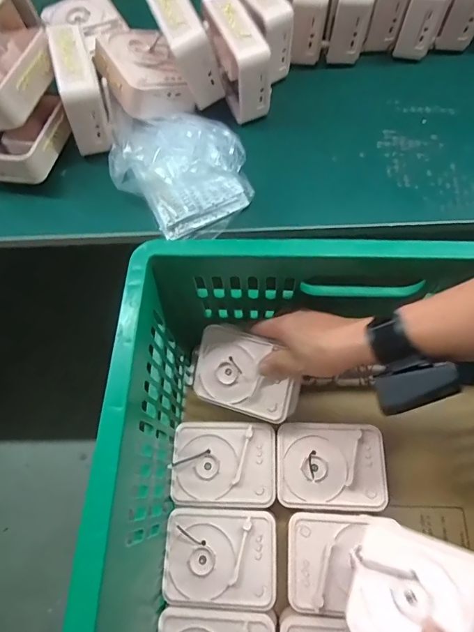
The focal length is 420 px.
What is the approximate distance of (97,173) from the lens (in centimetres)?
53.9

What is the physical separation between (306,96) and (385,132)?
4.60 inches

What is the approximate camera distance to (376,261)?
399mm

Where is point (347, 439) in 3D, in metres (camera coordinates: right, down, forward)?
(0.133, 0.149, 0.502)

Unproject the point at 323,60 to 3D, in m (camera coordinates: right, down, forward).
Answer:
(0.122, -0.358, 0.585)

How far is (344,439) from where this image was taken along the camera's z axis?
503mm

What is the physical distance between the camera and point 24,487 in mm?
1081

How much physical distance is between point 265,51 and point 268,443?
1.498ft

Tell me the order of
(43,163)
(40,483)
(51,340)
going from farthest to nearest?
(40,483), (51,340), (43,163)

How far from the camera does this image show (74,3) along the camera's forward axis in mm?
596

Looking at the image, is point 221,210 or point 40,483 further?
point 40,483

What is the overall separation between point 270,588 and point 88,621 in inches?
9.02

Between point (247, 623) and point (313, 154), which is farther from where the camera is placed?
point (313, 154)

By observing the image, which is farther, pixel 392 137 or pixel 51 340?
pixel 51 340

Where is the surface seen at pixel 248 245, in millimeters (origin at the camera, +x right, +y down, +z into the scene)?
(11, -69, 404)

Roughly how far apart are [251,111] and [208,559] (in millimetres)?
540

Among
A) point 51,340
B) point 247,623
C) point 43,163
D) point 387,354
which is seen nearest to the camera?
point 387,354

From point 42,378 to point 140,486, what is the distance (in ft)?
2.285

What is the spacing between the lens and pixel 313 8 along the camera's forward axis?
1.664ft

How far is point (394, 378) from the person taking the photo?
1.217 feet

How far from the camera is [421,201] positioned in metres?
0.493

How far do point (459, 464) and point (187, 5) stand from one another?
24.96 inches

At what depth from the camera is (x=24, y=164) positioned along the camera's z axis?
0.483m
